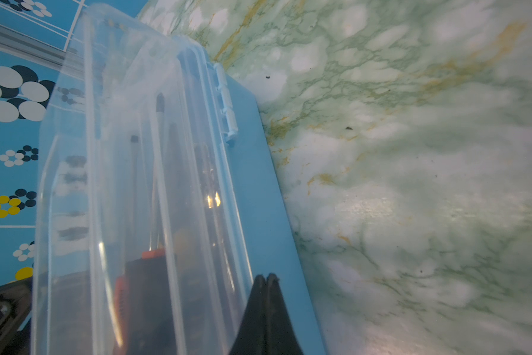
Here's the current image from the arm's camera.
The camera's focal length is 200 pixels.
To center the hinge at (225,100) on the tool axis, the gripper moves 2.1 cm left and 6.9 cm up.
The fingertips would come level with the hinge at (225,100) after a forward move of 6.8 cm.
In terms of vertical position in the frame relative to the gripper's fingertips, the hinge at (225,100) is further up.
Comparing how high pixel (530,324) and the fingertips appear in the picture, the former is lower.
